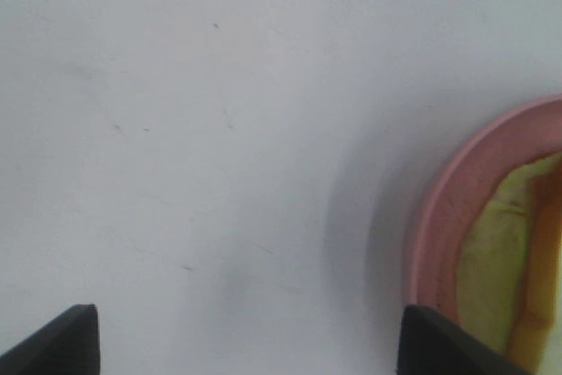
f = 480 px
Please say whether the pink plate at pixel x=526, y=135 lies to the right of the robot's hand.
Yes
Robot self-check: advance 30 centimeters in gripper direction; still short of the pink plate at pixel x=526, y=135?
No
